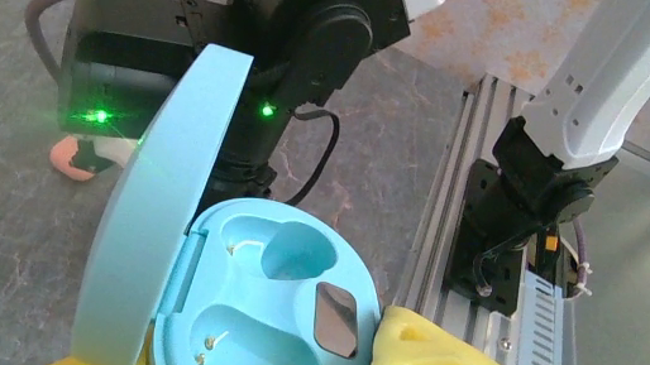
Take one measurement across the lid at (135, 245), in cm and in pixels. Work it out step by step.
True size ~ 5.3 cm
Opposite edges: (89, 363), (215, 46)
Size in pixels = sqrt((215 - 89)**2 + (363 - 46)**2) = 341 px
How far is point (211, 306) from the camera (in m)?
0.082
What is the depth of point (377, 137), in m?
0.589
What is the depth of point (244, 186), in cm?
29.4
